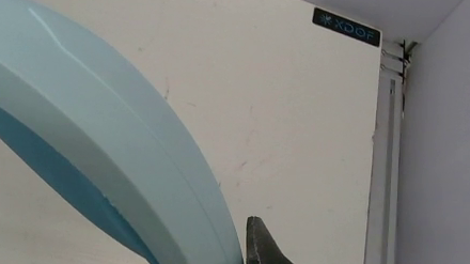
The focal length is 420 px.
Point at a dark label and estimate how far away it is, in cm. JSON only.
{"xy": [324, 18], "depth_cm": 62.3}
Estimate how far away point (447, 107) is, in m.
0.540
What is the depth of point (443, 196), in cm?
49.6
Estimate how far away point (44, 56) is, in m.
0.069
